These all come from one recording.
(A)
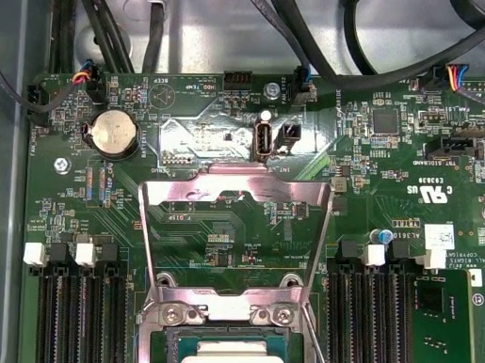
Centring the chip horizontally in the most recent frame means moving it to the left.
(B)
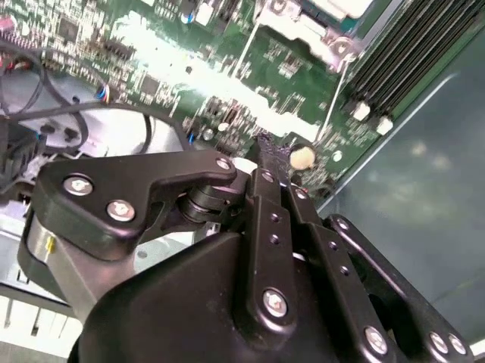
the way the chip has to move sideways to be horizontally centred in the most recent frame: right.
